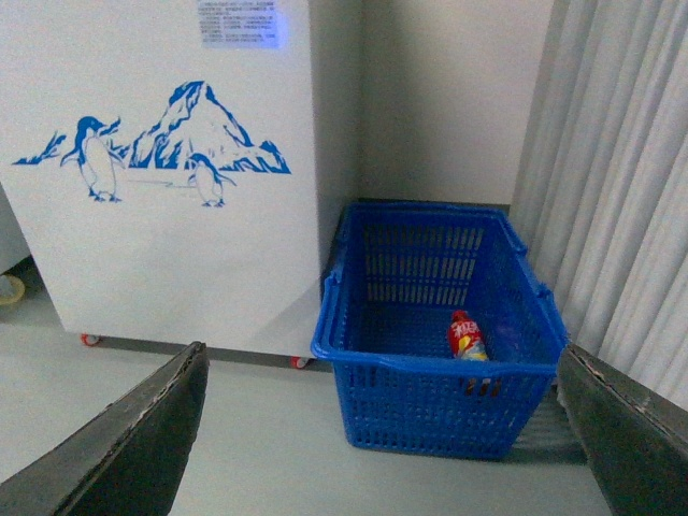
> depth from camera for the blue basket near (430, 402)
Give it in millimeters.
About 612 mm
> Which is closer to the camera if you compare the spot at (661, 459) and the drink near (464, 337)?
The spot at (661, 459)
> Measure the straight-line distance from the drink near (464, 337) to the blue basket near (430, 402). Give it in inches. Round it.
About 9 in
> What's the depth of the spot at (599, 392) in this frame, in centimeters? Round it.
About 9 cm
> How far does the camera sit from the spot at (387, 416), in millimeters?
About 645 mm
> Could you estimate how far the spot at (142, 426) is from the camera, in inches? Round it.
About 3 in
